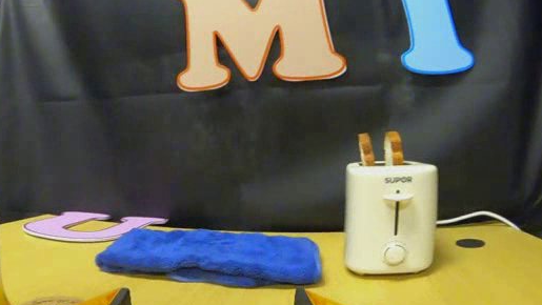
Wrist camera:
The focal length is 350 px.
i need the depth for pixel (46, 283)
13.8 in

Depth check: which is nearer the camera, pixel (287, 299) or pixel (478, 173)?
pixel (287, 299)

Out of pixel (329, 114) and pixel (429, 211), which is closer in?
pixel (429, 211)

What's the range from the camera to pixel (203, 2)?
28.4 in

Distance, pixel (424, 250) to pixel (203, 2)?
28.8 in

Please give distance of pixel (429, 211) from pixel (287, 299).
8.5 in

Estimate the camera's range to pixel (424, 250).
15.8 in

